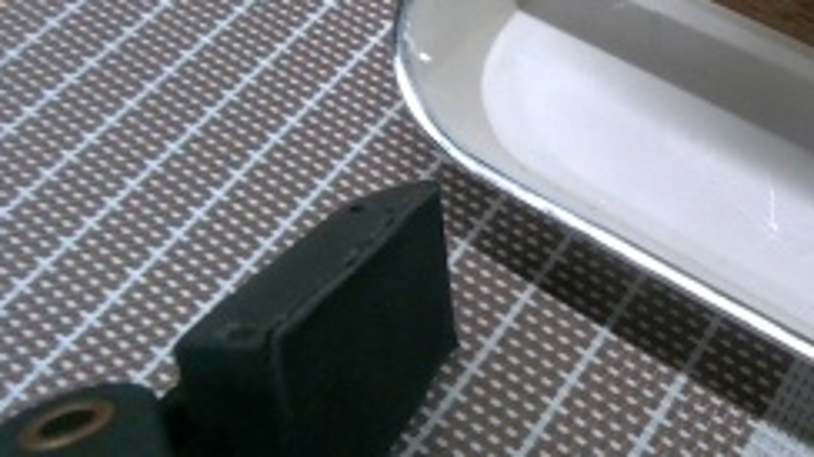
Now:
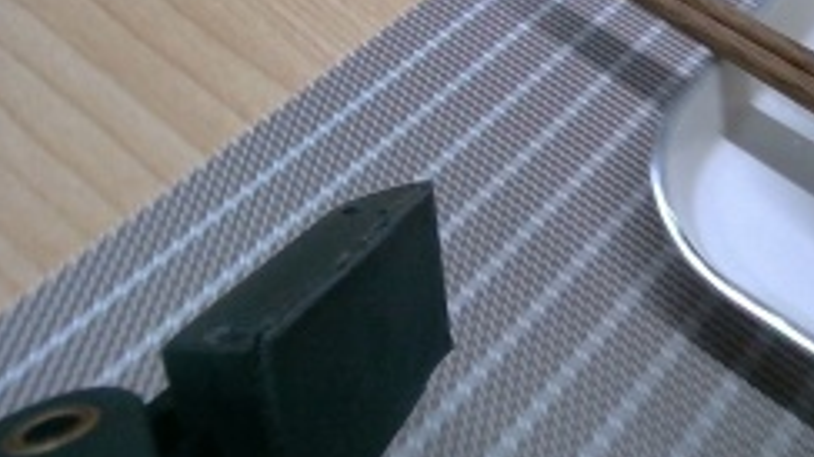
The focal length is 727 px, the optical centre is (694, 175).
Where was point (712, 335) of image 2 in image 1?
[505, 244]
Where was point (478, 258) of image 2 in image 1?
[207, 186]
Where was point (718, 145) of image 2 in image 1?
[510, 19]
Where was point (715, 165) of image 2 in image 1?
[506, 44]
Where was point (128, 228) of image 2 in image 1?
out of view
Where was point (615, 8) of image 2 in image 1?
out of view
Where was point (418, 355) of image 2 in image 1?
on the gripper
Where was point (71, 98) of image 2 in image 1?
out of view
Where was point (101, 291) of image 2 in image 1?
out of view
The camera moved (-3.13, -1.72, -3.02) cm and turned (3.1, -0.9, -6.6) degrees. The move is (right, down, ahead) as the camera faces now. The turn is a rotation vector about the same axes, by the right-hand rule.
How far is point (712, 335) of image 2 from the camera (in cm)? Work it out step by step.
Same point in image 1: (505, 244)
Lens distortion: small
With the camera's turn undone = (505, 244) rotated by (-3.1, 0.9, 6.6) degrees = (507, 262)
Disparity in x = 507 - 712 = -205 px
Pixels from centre = 507 - 694 = -187 px
Depth = (focal length * move right - pixels from centre * move ahead) / disparity = (727 * (-3.13) - (-187) * (-3.02)) / (-205) = (-2275.51 - 564.74) / (-205) = -2840.25 / (-205) = 13.9 cm
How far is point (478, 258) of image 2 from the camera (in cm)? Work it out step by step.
Same point in image 1: (207, 186)
Lens distortion: small
With the camera's turn undone = (207, 186) rotated by (-3.1, 0.9, 6.6) degrees = (223, 170)
Disparity in x = 223 - 478 = -255 px
Pixels from centre = 223 - 694 = -471 px
Depth = (focal length * move right - pixels from centre * move ahead) / disparity = (727 * (-3.13) - (-471) * (-3.02)) / (-255) = (-2275.51 - 1422.42) / (-255) = -3697.93 / (-255) = 14.5 cm
